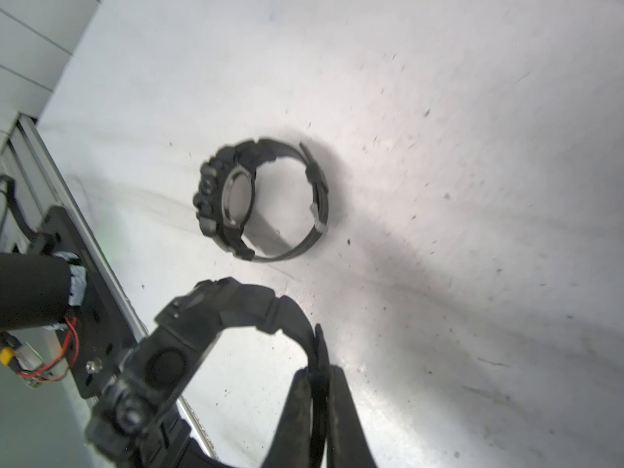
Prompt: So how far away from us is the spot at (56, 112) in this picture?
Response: ~13 in

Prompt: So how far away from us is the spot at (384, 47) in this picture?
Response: ~6 in

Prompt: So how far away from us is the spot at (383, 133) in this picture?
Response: ~6 in

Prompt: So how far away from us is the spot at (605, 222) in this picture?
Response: ~5 in

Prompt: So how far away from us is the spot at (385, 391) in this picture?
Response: ~6 in

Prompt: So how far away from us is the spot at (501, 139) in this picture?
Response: ~5 in

